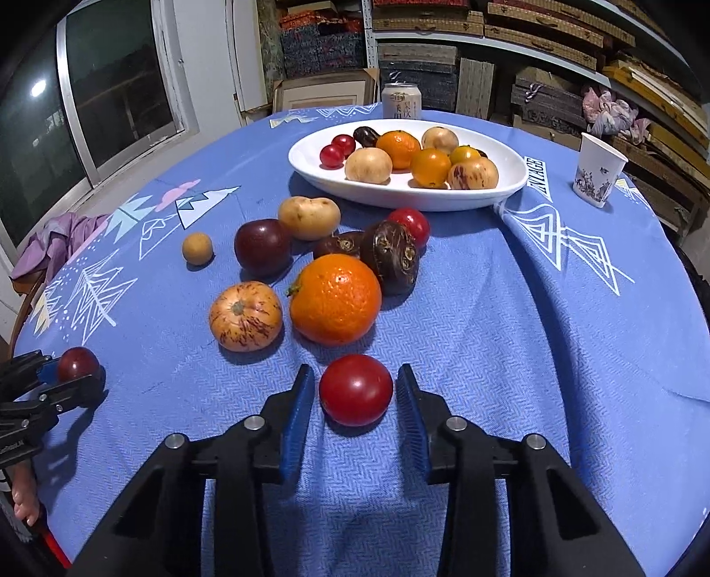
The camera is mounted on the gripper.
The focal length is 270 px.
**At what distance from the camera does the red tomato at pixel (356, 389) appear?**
Close to 102 mm.

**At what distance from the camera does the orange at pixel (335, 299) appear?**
Close to 119 mm.

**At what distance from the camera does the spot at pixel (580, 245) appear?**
Close to 177 mm.

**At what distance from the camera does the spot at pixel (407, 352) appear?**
Close to 138 mm.

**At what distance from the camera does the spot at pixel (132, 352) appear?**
Close to 146 mm.

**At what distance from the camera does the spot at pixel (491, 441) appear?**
Close to 71 mm.

